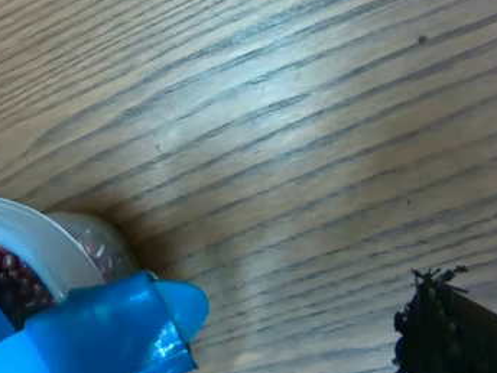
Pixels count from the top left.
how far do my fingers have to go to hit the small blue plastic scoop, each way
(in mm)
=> left: 20 mm / down: 23 mm / forward: 10 mm
